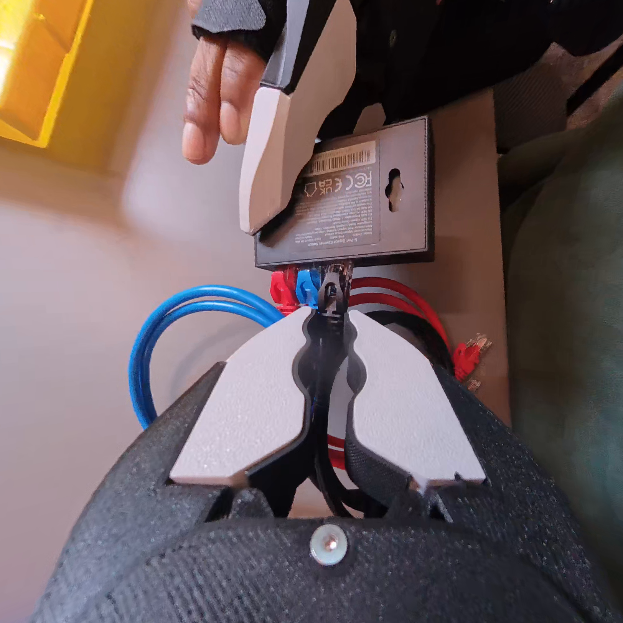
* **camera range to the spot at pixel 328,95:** 13.3 cm
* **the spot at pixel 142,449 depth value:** 6.9 cm
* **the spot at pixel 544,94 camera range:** 32.4 cm
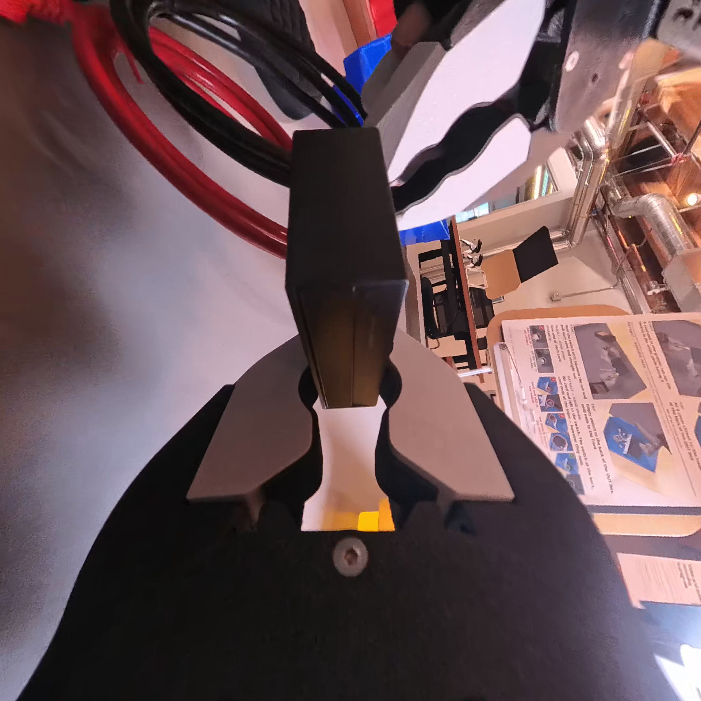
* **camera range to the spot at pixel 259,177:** 20.8 cm
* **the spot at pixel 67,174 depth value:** 10.4 cm
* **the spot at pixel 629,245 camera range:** 384.9 cm
